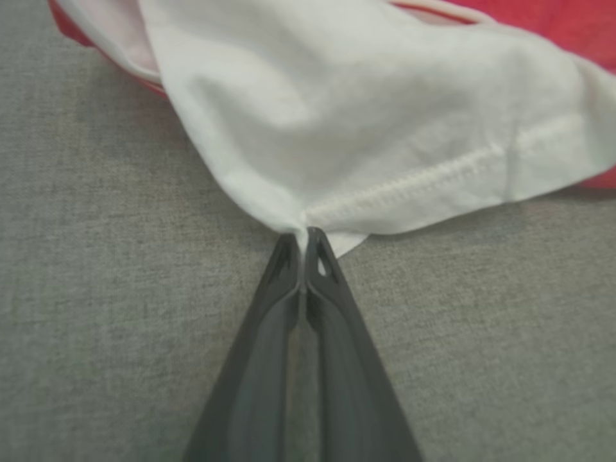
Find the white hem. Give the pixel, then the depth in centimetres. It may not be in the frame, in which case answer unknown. column 433, row 179, 9 centimeters
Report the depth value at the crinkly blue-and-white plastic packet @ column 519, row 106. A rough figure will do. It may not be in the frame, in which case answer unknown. unknown
